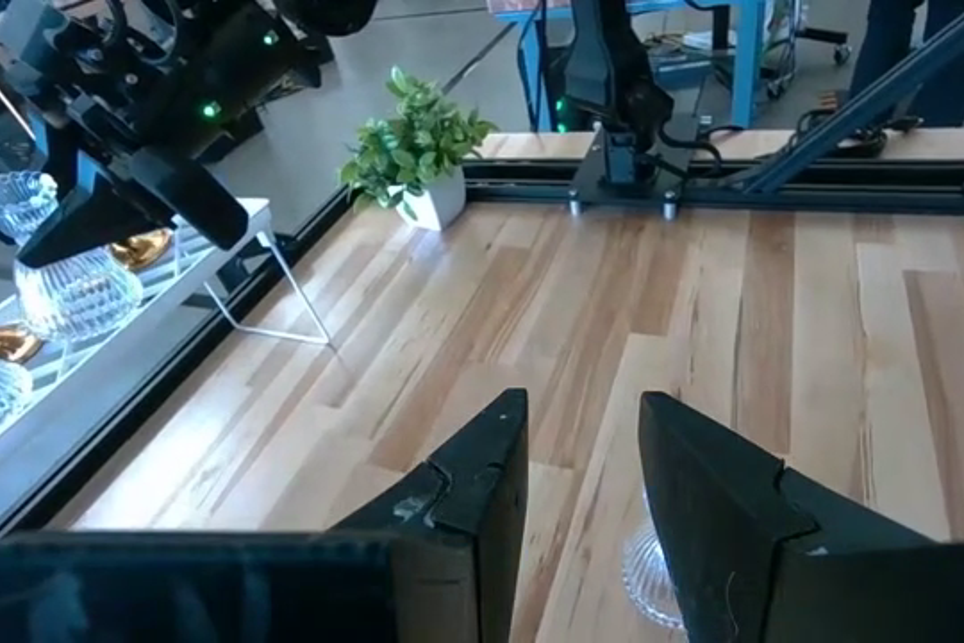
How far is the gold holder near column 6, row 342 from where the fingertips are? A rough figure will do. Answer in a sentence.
The distance from the fingertips to the gold holder near column 6, row 342 is 43 cm.
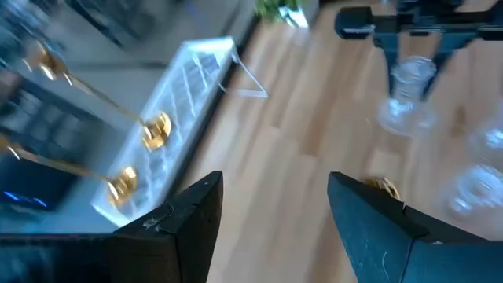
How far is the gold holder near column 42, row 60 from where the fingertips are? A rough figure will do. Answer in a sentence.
The distance from the fingertips to the gold holder near column 42, row 60 is 36 cm.
